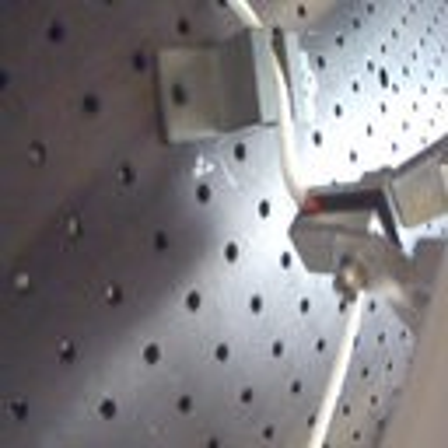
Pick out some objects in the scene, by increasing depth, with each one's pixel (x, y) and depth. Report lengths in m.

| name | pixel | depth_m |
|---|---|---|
| metal bolt | [22, 281] | 0.133 |
| metal bolt | [36, 155] | 0.137 |
| metal bracket | [229, 85] | 0.151 |

